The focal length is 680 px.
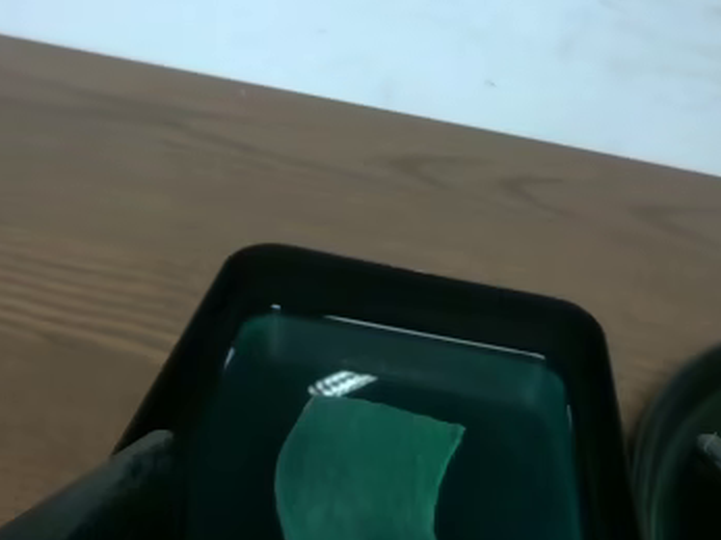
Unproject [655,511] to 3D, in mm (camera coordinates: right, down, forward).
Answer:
(125, 103, 279)

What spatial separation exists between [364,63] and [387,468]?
0.403 m

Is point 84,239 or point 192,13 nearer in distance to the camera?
point 84,239

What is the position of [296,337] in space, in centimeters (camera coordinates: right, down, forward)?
(-3.2, 3.4, 35.3)

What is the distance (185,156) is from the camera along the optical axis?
492 mm

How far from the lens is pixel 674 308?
1.360 feet

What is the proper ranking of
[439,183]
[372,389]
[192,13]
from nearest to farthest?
1. [372,389]
2. [439,183]
3. [192,13]

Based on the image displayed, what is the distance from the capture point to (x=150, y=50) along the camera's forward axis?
60.2cm

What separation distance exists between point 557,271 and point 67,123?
1.201ft

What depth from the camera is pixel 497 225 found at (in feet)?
1.532

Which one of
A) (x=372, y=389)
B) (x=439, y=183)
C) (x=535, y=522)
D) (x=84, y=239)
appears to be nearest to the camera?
(x=535, y=522)

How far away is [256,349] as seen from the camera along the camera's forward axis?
34.2 centimetres

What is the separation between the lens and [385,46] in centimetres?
56.2

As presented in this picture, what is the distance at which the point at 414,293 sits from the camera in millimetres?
344

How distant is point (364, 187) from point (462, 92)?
0.504 feet

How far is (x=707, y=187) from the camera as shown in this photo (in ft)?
1.837

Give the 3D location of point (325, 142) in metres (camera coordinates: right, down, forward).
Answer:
(-0.027, -0.101, 0.537)

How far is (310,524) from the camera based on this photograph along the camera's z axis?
0.798 feet

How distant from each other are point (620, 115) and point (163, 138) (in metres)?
0.374

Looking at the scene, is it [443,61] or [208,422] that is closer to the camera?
[208,422]

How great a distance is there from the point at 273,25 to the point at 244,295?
0.310 meters

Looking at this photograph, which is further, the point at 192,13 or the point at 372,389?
the point at 192,13
